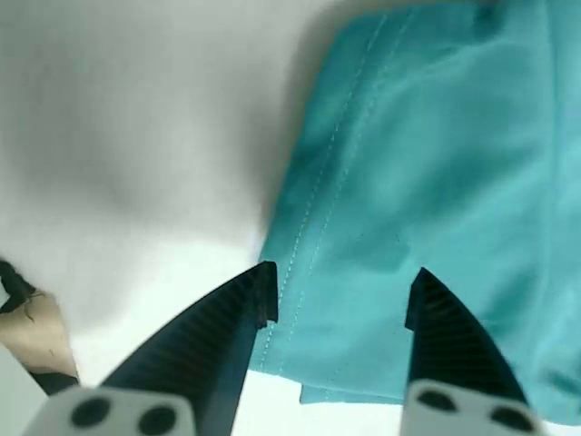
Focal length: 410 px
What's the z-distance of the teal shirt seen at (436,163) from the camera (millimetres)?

Roughly 130 mm

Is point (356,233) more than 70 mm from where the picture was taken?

Yes

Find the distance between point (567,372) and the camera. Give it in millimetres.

Roughly 167 mm

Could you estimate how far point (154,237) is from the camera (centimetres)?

Roughly 13.5 cm

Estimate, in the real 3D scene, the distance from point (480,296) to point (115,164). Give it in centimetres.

Roughly 13.1 cm

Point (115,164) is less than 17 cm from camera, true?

Yes

